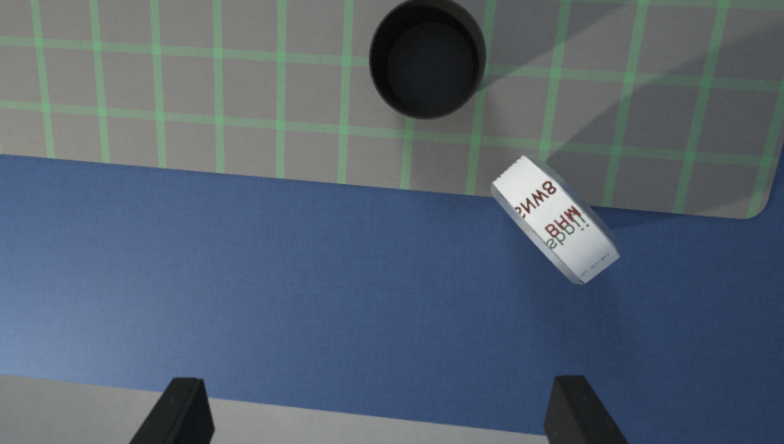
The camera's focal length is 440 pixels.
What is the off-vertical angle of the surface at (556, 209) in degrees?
68
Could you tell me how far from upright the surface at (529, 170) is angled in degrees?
28
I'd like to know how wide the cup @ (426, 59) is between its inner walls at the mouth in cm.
6.7
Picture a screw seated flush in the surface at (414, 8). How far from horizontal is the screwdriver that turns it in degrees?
4
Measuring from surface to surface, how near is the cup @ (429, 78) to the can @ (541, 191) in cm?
4.9
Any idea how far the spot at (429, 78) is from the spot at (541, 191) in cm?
11.8
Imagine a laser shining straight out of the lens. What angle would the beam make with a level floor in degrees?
75
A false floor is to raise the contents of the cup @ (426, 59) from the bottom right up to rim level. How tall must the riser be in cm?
4.5
